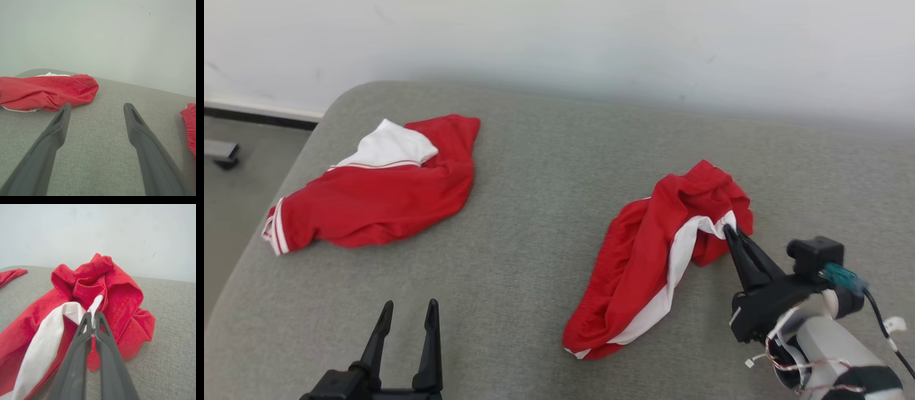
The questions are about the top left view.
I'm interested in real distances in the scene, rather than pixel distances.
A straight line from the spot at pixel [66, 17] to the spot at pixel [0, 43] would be 0.38 meters long.
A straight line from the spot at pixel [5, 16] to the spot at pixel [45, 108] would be 0.62 meters long.
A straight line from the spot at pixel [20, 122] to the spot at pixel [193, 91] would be 0.74 meters long.
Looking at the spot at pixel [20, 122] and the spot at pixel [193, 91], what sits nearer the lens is the spot at pixel [20, 122].
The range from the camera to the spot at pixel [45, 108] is 0.25 meters.
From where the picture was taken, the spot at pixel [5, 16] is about 0.60 meters away.
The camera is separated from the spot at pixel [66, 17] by 0.58 meters.
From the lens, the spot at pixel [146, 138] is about 0.08 meters away.
